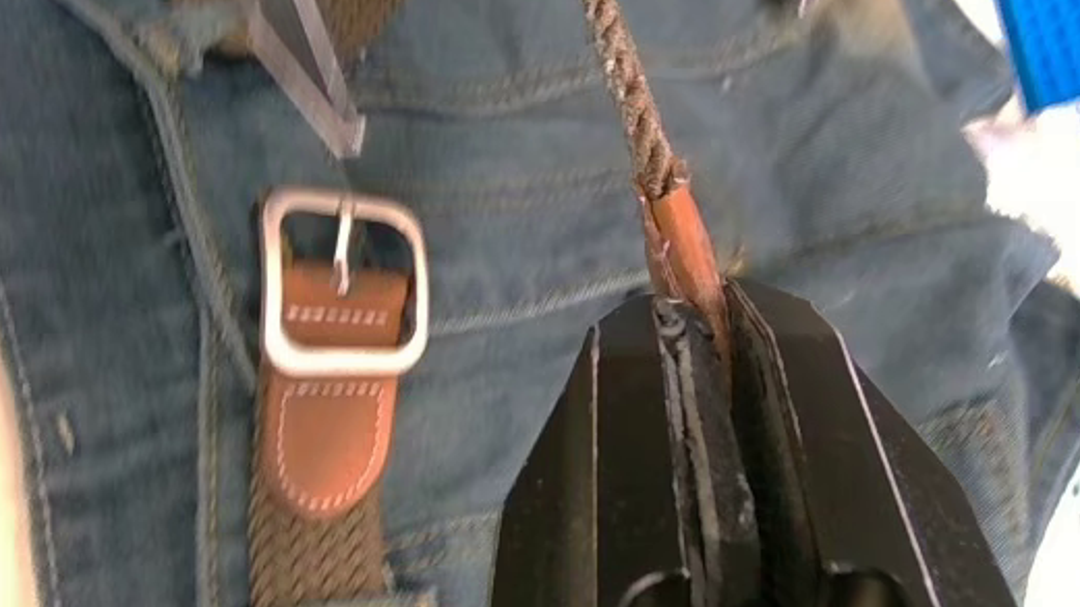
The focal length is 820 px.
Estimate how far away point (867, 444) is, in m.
0.064
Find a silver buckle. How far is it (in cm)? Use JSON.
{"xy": [293, 359], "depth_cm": 16.3}
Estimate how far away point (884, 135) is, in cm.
30.2
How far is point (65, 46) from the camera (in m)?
0.165
